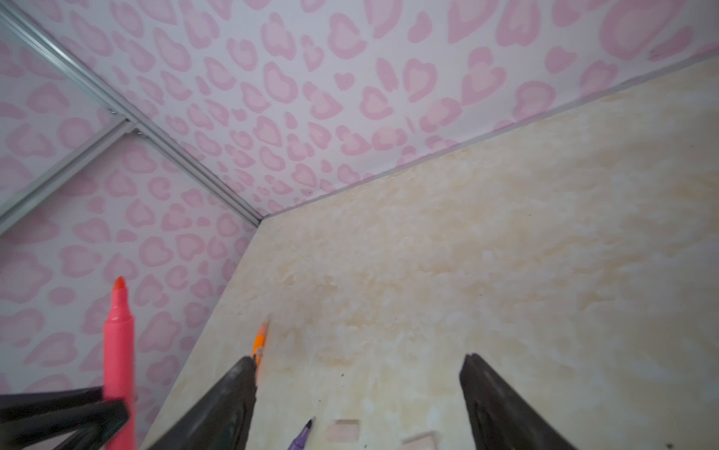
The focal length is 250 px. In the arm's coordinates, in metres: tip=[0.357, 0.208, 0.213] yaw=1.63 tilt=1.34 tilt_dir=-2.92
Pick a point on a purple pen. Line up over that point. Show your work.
Purple pen: pixel (305, 430)
Where the gripper would land: (494, 446)
Error right in the image ≈ -0.209 m
Error up in the image ≈ 0.032 m
Image right, in the arm's axes = (cos(yaw), sin(yaw)) = (cos(1.63), sin(1.63)) = (-0.059, 0.998)
Image up, in the arm's axes = (-sin(yaw), cos(yaw)) = (-0.998, -0.059)
Move = error right · image right + error up · image up = -0.209 · (-0.059, 0.998) + 0.032 · (-0.998, -0.059) = (-0.020, -0.210) m
Goal = tip + move = (0.357, 0.208) + (-0.020, -0.210) = (0.337, -0.002) m
Distance to move = √((-0.020)² + (-0.210)²) = 0.211 m
Lined up already (within 0.02 m)? 0.211 ≥ 0.02, so no
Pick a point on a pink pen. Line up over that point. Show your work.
Pink pen: pixel (118, 345)
Where the gripper would land: (494, 446)
Error right in the image ≈ -0.158 m
Error up in the image ≈ 0.035 m
Image right, in the arm's axes = (cos(yaw), sin(yaw)) = (cos(1.63), sin(1.63)) = (-0.059, 0.998)
Image up, in the arm's axes = (-sin(yaw), cos(yaw)) = (-0.998, -0.059)
Move = error right · image right + error up · image up = -0.158 · (-0.059, 0.998) + 0.035 · (-0.998, -0.059) = (-0.026, -0.160) m
Goal = tip + move = (0.357, 0.208) + (-0.026, -0.160) = (0.331, 0.048) m
Distance to move = √((-0.026)² + (-0.160)²) = 0.162 m
Lined up already (within 0.02 m)? 0.162 ≥ 0.02, so no
